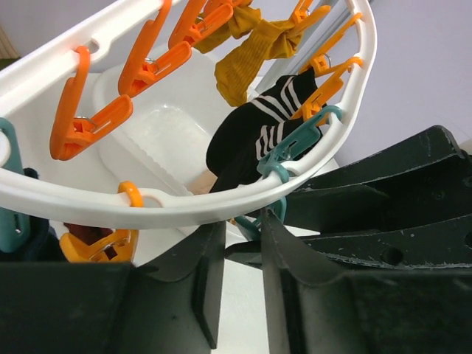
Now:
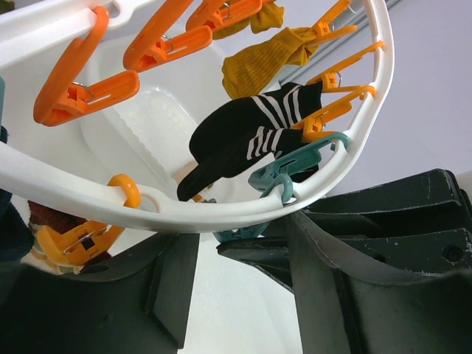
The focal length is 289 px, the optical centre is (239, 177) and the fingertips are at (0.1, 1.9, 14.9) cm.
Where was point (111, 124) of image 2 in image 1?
[122, 146]
